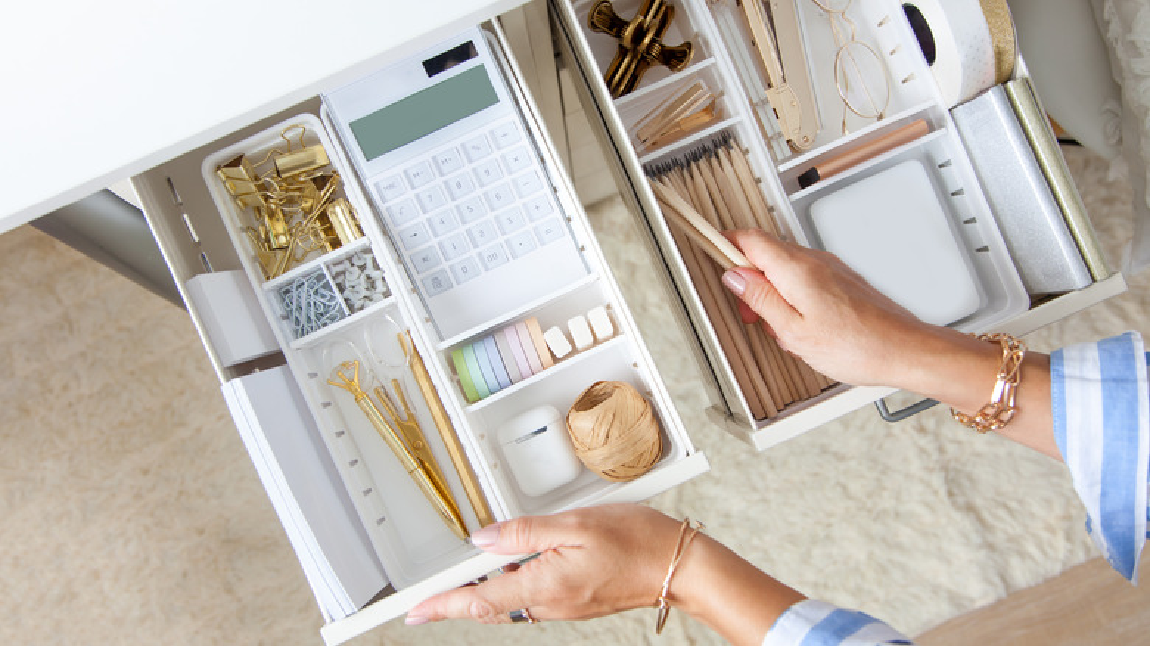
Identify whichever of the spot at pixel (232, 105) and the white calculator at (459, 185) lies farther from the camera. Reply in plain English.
Between the white calculator at (459, 185) and the spot at pixel (232, 105), the one that lies farther from the camera is the white calculator at (459, 185).
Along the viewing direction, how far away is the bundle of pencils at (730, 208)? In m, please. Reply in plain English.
From the lens, the bundle of pencils at (730, 208) is about 0.559 metres away.
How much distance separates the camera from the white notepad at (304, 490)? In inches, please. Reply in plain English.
The depth of the white notepad at (304, 490) is 19.1 inches.
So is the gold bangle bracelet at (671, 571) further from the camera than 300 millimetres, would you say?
yes
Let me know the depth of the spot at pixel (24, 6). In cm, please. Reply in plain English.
The spot at pixel (24, 6) is at a depth of 39.6 centimetres.
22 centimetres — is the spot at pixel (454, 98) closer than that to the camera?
no
